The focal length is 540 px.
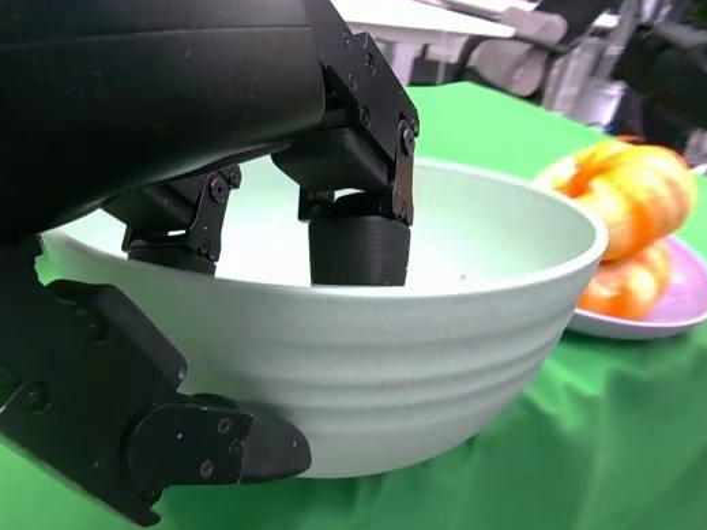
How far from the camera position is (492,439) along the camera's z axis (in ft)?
0.828

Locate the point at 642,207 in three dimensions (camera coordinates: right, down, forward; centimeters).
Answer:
(17.0, -3.4, 31.7)

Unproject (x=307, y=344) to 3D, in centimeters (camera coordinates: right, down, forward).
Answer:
(-0.9, 1.5, 10.0)

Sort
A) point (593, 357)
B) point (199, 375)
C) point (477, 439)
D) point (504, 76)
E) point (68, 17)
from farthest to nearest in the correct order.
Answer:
1. point (504, 76)
2. point (593, 357)
3. point (477, 439)
4. point (199, 375)
5. point (68, 17)

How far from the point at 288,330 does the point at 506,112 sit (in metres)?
0.735

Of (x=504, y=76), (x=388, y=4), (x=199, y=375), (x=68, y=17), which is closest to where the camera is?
(x=68, y=17)

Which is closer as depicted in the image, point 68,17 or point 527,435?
point 68,17

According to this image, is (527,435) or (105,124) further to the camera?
(527,435)

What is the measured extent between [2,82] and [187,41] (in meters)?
0.020

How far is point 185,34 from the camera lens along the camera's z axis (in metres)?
0.060

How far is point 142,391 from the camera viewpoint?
0.074 m

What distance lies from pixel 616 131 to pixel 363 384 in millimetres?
2757

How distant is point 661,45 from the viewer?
233 millimetres

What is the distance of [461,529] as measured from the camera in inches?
8.73

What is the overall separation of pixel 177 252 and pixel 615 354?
0.284 m

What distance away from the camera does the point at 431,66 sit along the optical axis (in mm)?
1477

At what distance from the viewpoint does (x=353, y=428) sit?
11.3cm

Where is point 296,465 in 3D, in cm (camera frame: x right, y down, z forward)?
(-1.1, 3.9, 10.2)

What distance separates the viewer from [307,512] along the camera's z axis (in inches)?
8.06

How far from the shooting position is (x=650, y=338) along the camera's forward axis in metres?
0.319

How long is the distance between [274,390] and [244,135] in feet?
0.181

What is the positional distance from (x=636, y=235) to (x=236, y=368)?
293 millimetres

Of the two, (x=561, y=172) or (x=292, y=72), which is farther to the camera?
(x=561, y=172)
